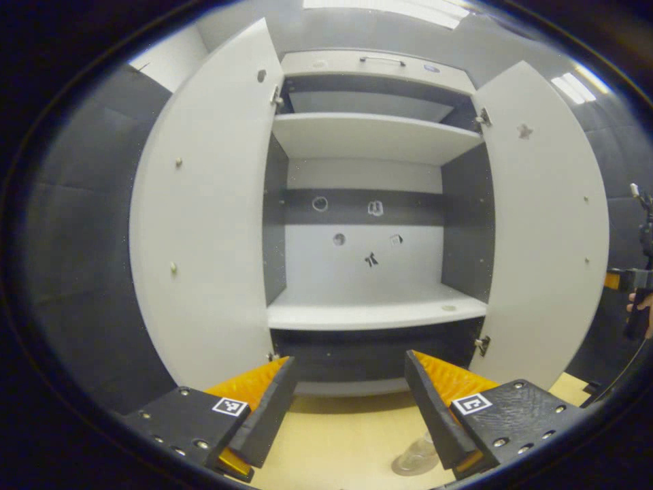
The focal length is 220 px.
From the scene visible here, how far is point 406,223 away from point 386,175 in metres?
0.190

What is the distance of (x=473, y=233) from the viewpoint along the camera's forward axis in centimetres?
47.1

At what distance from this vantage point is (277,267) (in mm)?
577

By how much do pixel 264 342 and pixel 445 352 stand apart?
0.529 metres

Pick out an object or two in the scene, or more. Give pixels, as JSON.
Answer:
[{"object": "table", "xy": [330, 442]}, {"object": "clear bottle", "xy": [415, 457]}]

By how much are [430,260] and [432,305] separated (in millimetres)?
258

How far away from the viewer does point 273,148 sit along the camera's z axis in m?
0.478

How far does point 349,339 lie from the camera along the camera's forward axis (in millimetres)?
651

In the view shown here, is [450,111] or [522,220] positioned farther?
[450,111]

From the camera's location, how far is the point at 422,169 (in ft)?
2.131

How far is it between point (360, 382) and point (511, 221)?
55.2 centimetres

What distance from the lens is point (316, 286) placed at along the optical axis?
66.8cm

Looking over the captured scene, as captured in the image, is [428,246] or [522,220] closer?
[522,220]

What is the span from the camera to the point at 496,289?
1.175 feet

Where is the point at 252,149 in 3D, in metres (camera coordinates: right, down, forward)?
(-0.124, -0.176, 0.310)

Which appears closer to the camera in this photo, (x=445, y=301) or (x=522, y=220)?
(x=522, y=220)

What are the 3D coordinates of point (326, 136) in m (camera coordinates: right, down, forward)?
(-0.004, -0.308, 0.482)

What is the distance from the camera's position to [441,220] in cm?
65.8
